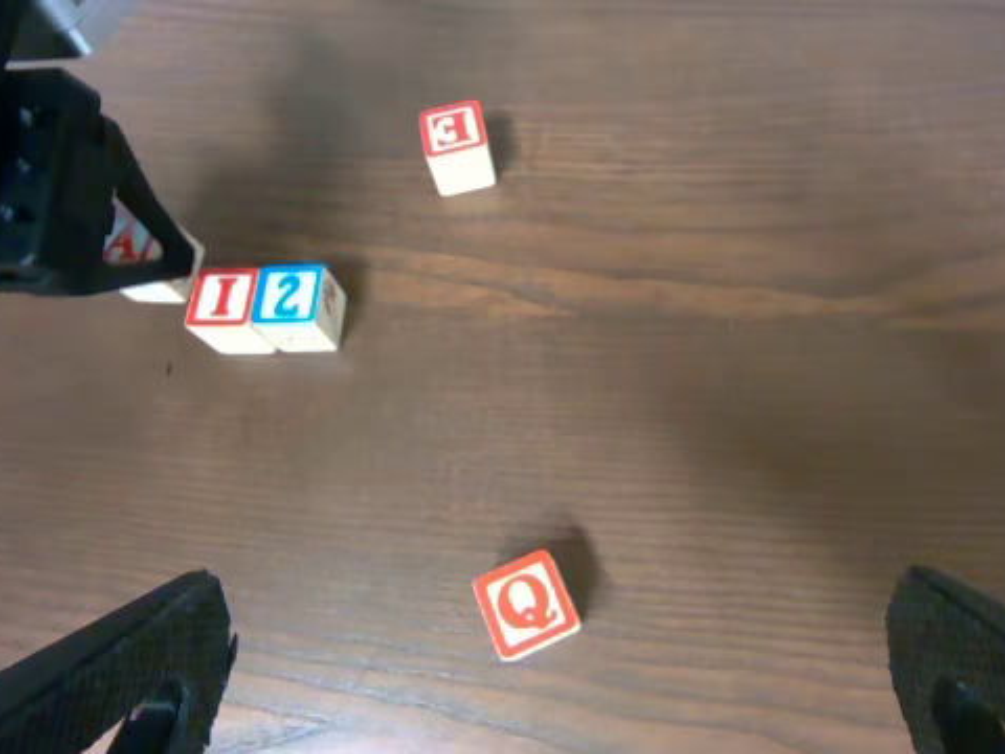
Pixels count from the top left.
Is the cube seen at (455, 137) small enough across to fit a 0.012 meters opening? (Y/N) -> N
